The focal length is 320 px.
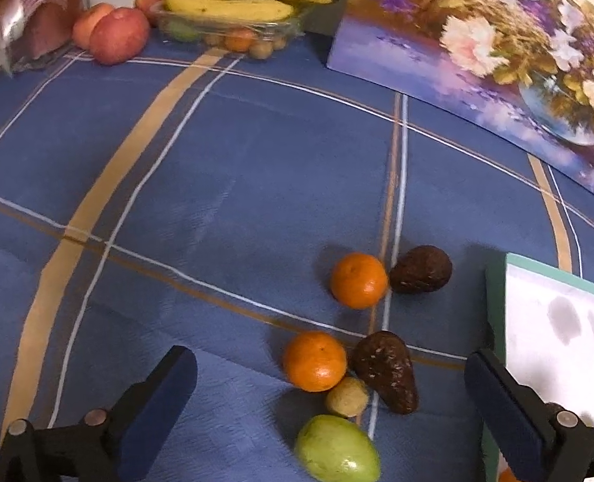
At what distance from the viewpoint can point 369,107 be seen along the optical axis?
31.1cm

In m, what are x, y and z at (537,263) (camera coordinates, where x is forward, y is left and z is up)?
(0.215, -0.200, -0.017)

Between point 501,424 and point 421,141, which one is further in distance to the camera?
point 421,141

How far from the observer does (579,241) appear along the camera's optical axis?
27.6 centimetres

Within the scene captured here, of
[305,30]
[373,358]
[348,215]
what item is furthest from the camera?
[305,30]

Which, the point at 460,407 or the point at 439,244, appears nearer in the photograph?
the point at 460,407

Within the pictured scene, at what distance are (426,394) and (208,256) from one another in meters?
0.17

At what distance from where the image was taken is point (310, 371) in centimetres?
15.9

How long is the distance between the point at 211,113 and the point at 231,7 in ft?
0.46

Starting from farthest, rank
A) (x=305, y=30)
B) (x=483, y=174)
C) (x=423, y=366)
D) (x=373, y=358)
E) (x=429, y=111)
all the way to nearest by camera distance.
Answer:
1. (x=305, y=30)
2. (x=429, y=111)
3. (x=483, y=174)
4. (x=423, y=366)
5. (x=373, y=358)

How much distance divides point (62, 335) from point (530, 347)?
0.35 metres

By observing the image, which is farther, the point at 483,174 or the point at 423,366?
the point at 483,174

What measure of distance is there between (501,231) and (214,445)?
0.29m

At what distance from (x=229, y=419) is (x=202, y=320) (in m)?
0.06

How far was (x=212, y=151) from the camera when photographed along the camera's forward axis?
25.1cm

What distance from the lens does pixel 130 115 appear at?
260mm

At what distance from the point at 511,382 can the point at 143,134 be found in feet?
0.98

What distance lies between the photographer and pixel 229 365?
0.580 feet

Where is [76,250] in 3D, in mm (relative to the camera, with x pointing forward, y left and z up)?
(192, 158, -5)

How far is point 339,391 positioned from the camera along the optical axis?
16.1 centimetres

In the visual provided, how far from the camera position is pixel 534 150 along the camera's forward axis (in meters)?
0.34

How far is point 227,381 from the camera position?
17.2 cm

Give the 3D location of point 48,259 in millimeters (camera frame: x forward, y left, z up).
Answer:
(185, 182, -11)
